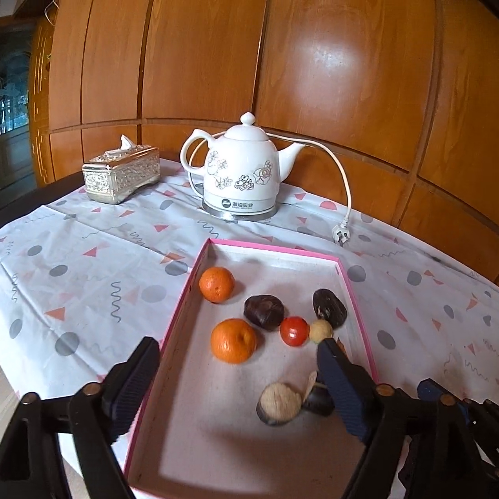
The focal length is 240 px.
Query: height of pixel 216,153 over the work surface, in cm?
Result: 11.5 centimeters.
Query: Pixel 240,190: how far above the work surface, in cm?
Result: 5.9 centimeters.
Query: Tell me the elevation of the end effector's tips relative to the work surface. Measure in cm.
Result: 9.1 centimeters.
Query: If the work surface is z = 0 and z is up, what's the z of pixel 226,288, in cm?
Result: 2.9 centimeters.
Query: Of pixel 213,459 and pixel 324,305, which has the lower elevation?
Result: Pixel 213,459.
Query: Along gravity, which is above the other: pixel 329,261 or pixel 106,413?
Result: Pixel 106,413.
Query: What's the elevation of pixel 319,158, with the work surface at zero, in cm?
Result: 11.7 centimeters.
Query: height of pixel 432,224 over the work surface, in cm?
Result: 6.7 centimeters.
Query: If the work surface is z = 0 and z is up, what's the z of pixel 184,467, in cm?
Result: 0.0 centimeters.
